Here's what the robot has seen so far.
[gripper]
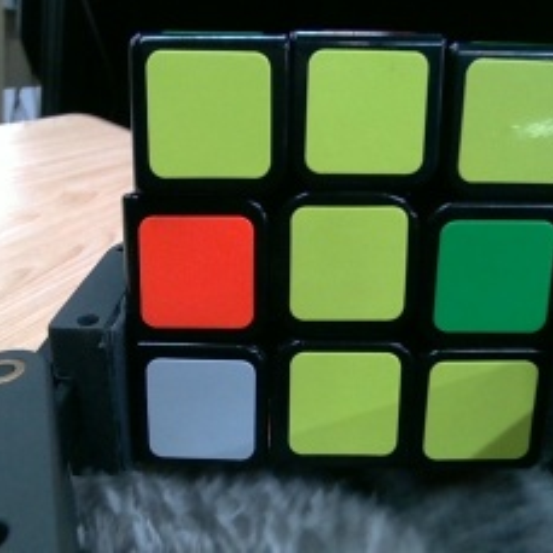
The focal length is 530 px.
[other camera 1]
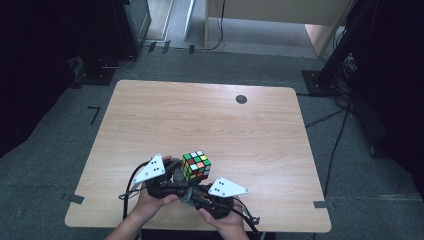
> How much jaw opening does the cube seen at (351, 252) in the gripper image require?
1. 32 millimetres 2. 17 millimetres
2.
